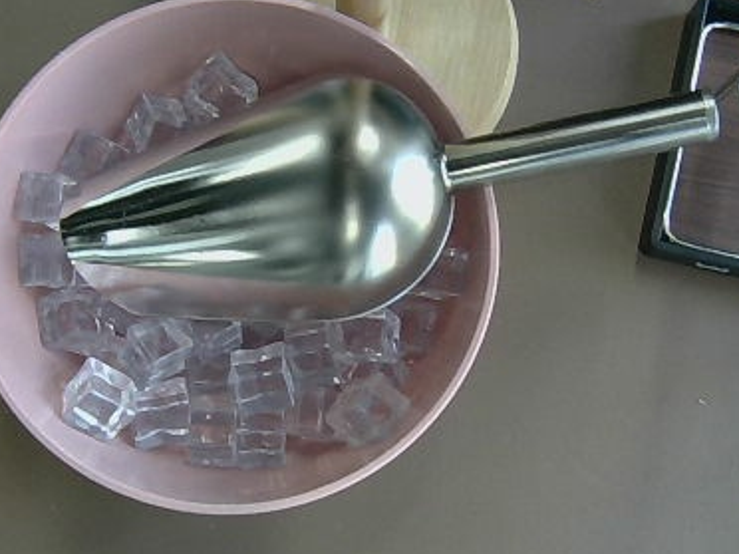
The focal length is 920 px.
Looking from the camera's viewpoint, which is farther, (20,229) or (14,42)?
(14,42)

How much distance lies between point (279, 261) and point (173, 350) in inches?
2.43

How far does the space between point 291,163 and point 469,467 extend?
17.1cm

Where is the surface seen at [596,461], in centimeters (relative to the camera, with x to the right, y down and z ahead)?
(10.5, 8.5, 42.0)

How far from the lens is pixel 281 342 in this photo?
0.369 m

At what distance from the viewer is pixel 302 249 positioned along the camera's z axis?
33.6cm

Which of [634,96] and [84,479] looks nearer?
[84,479]

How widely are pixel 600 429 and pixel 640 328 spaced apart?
5.2 centimetres

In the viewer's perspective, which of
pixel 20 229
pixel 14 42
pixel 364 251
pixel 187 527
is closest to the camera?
pixel 364 251

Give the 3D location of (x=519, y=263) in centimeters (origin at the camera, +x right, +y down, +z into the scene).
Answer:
(7.1, -0.6, 43.8)

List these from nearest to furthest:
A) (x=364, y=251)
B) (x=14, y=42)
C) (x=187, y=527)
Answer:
(x=364, y=251) < (x=187, y=527) < (x=14, y=42)

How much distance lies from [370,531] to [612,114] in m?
0.210

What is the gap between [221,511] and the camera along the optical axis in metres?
0.317

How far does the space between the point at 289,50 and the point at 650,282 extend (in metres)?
0.200

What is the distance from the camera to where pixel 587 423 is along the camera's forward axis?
42.4 cm

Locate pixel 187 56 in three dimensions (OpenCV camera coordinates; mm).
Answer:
(-74, -90, 380)

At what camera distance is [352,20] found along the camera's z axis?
0.359 meters

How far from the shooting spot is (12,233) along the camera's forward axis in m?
0.359

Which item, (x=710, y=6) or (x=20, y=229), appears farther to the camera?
(x=710, y=6)

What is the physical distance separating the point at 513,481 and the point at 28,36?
1.032 feet

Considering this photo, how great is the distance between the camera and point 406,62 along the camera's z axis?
352 millimetres

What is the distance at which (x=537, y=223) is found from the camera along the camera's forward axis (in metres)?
0.442

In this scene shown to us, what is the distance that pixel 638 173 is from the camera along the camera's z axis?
17.65 inches
